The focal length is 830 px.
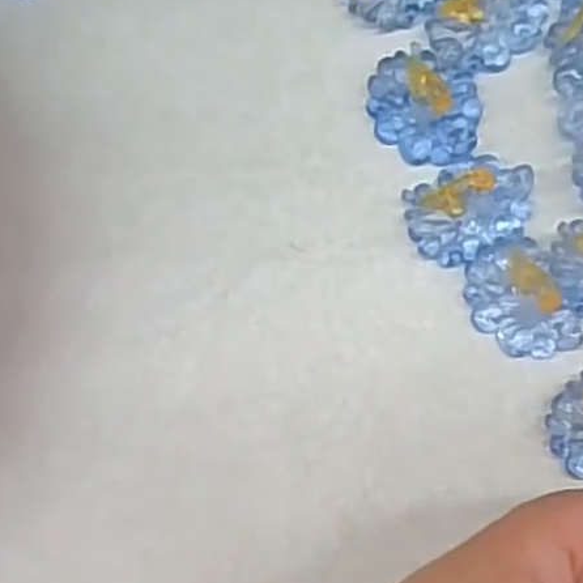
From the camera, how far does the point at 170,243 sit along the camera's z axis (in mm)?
276

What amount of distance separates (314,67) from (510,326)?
0.103m

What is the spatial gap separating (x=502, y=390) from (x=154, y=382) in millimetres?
107

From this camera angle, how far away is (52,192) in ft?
0.952

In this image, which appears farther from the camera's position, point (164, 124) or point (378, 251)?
point (164, 124)

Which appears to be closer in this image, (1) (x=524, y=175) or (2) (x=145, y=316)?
(1) (x=524, y=175)

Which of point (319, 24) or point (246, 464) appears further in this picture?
point (319, 24)

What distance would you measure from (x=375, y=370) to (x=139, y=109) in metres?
0.117

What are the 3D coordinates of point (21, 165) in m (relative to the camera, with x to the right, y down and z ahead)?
(-0.086, -0.039, 0.294)

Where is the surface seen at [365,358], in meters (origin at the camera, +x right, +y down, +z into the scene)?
(0.022, 0.021, 0.248)

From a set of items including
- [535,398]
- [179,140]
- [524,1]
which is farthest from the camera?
[179,140]

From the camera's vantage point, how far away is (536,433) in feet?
0.756

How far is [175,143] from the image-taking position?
0.283 metres

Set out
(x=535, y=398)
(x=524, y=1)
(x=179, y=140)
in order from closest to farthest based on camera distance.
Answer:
(x=535, y=398), (x=524, y=1), (x=179, y=140)

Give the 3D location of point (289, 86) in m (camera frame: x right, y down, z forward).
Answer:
(0.001, -0.063, 0.276)

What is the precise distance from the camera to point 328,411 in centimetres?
24.7

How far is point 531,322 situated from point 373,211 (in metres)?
0.060

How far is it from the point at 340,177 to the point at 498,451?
0.319 feet

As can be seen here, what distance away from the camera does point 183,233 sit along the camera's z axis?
10.83 inches

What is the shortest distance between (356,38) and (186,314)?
101mm

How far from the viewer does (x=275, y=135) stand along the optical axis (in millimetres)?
273

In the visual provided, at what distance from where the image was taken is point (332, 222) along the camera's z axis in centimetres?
26.1

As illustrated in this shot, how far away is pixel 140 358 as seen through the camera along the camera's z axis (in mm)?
268
